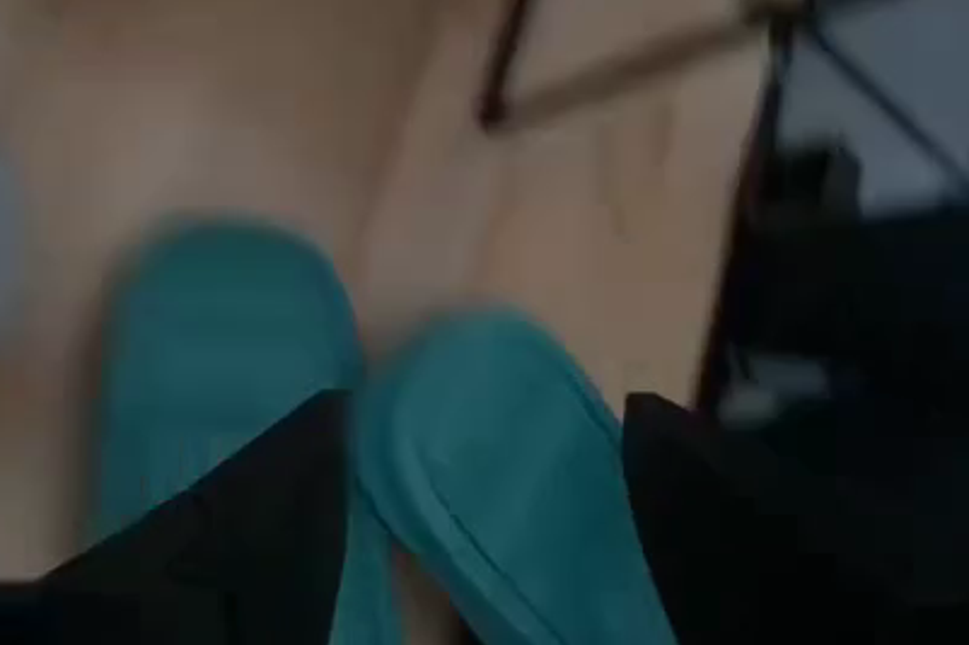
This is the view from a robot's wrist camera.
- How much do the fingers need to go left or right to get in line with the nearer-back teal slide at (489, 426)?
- Right: 13 millimeters.
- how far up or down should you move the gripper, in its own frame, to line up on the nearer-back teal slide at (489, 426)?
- Down: 69 millimeters.
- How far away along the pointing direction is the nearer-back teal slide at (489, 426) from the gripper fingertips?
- 127 millimeters.
